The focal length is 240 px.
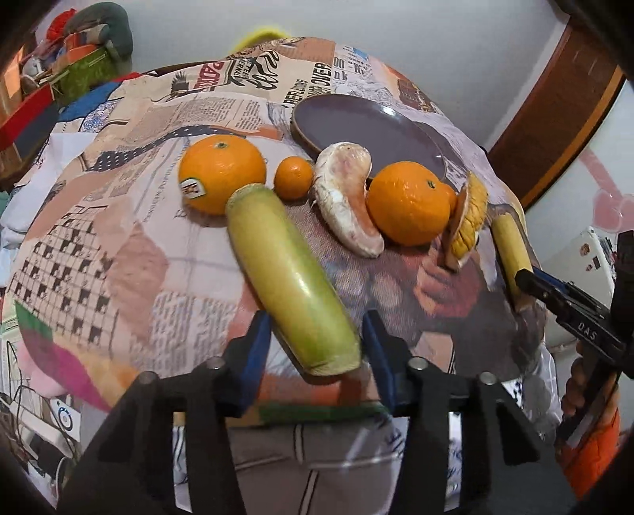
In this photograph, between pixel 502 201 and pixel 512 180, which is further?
pixel 512 180

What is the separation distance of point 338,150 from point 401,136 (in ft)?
0.530

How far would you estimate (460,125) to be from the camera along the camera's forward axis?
1.684 metres

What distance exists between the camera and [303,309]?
111mm

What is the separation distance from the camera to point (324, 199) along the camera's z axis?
0.547 feet

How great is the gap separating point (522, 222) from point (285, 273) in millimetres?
511

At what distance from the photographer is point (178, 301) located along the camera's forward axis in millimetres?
123

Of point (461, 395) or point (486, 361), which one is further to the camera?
point (486, 361)

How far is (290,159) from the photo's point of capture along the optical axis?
16.9 centimetres

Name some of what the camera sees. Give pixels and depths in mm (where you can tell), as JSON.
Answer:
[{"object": "empty purple plate", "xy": [368, 131], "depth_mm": 276}, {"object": "peeled pomelo segment", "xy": [348, 198], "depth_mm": 172}, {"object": "wooden door", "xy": [563, 119]}, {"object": "small tangerine", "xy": [293, 182], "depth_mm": 169}]

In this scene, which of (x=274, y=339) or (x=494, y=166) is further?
(x=494, y=166)

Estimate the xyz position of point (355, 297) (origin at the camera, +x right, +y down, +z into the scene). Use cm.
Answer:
(2.4, 2.6, 15.0)

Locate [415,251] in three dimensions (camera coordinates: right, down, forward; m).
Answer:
(0.079, -0.003, 0.186)

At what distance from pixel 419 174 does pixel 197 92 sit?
0.998 ft

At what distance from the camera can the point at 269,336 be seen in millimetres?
107

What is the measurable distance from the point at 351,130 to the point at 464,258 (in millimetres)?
197

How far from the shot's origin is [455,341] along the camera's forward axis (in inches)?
5.82

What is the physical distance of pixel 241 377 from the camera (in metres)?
0.071
